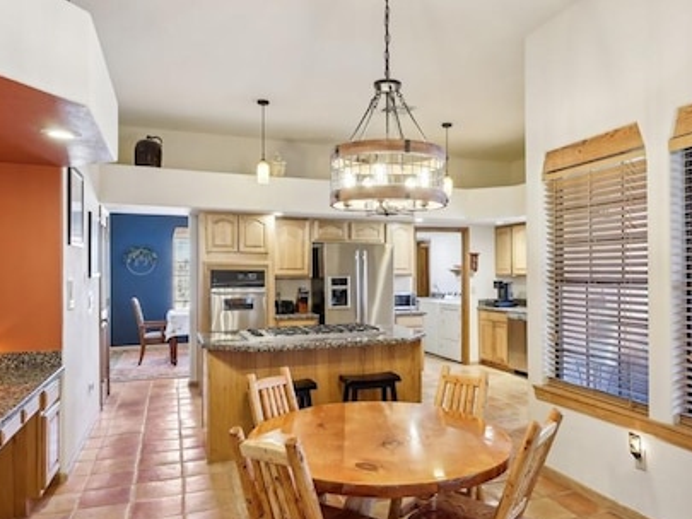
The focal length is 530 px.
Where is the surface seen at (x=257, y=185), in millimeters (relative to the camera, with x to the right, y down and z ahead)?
(-938, -793, 5792)

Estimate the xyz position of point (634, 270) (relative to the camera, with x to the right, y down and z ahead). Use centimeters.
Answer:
(160, 6, 279)

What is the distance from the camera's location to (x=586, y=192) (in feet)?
10.2

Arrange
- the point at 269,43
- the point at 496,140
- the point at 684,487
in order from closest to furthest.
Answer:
the point at 684,487 < the point at 269,43 < the point at 496,140

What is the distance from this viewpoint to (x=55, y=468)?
3.39 m

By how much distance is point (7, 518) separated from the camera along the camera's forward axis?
119 inches

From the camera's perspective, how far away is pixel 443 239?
950cm

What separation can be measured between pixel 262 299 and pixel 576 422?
383 cm

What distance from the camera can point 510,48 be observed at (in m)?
3.83

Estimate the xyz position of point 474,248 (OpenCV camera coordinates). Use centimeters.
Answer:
(191, -16, 765)

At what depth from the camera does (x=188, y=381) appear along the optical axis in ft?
21.7

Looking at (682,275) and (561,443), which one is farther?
(561,443)

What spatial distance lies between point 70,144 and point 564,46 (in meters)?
2.99

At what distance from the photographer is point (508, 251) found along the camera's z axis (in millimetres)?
7359

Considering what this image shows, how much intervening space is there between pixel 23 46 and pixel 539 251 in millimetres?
2940

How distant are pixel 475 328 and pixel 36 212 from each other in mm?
5678

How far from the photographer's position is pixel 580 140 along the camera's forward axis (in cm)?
313

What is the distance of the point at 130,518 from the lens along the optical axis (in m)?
3.03

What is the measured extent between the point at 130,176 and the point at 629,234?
457 cm

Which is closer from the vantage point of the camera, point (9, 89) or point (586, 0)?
point (9, 89)

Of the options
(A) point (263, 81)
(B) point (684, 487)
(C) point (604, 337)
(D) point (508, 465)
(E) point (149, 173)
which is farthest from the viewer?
(E) point (149, 173)

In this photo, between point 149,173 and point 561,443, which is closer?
point 561,443

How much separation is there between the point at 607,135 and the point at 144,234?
29.1 feet
